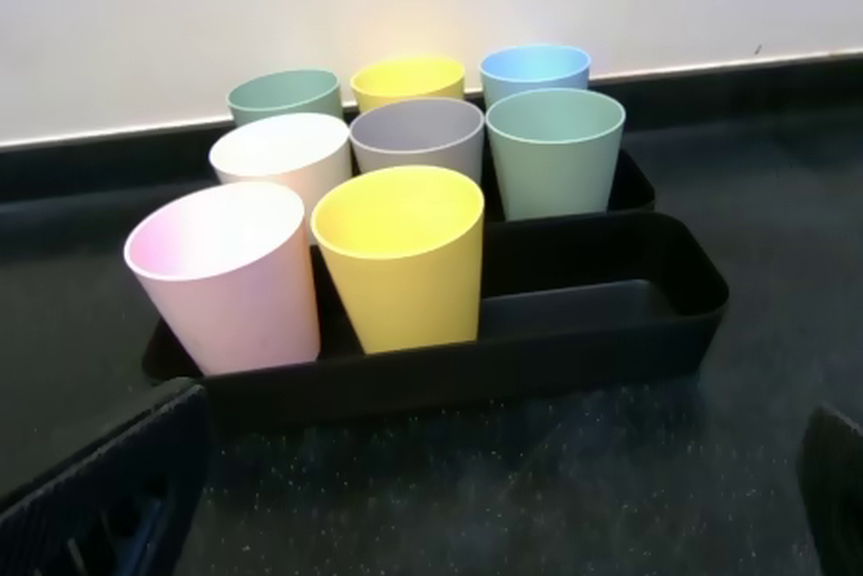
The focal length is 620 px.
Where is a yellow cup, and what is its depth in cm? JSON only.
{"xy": [398, 217], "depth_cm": 31.7}
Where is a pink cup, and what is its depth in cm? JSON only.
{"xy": [215, 249], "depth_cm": 31.0}
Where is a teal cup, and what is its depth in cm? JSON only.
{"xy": [552, 125], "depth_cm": 41.6}
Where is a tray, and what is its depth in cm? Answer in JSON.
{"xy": [603, 284], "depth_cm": 36.4}
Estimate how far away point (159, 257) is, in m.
0.289
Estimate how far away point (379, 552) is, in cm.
23.8
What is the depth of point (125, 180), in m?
0.530
